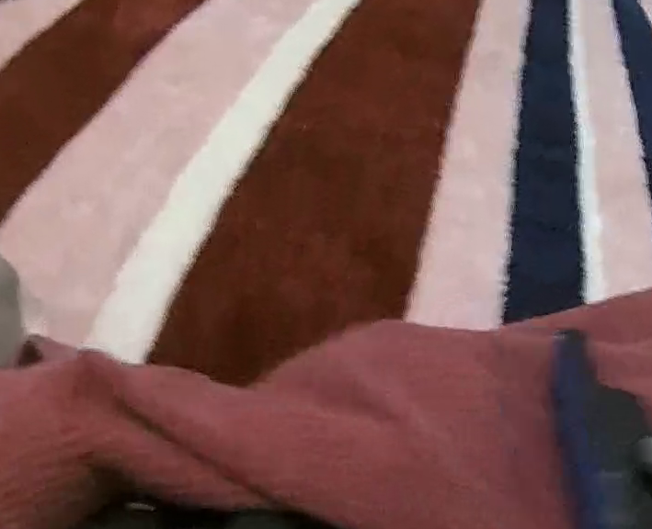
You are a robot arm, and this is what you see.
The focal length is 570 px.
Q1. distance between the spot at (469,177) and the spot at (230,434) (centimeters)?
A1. 17.1

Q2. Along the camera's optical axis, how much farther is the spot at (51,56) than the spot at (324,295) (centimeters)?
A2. 6.2

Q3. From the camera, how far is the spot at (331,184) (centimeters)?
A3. 21.7

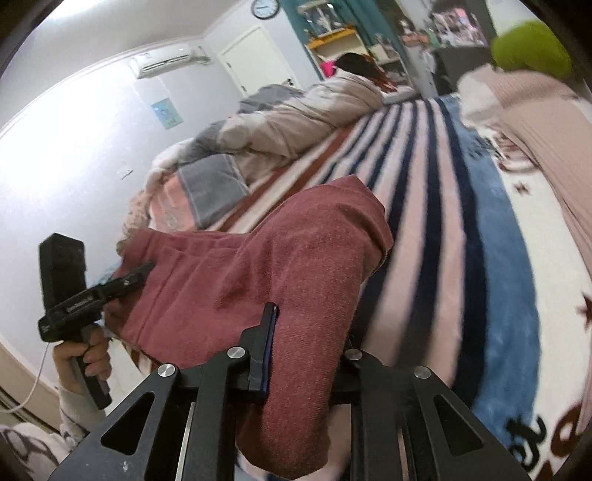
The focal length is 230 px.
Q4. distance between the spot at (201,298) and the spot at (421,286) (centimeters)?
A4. 22.7

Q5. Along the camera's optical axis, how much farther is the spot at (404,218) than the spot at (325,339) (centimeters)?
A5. 24.5

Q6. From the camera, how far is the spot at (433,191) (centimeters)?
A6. 33.4

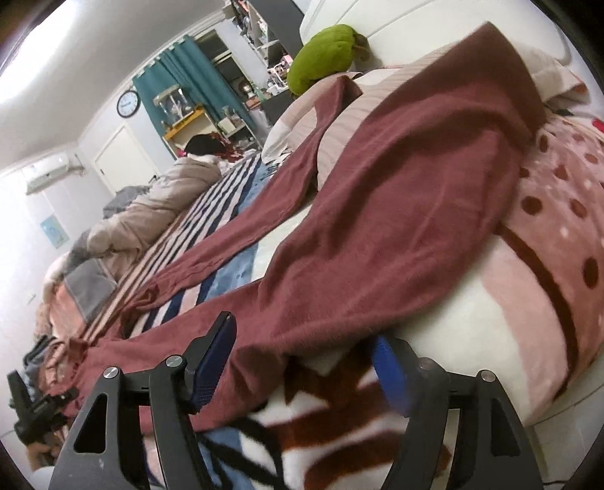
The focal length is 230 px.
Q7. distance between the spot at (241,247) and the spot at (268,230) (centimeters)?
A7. 4.5

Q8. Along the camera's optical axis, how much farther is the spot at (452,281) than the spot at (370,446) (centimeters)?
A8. 2.4

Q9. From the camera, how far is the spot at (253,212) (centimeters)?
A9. 35.3

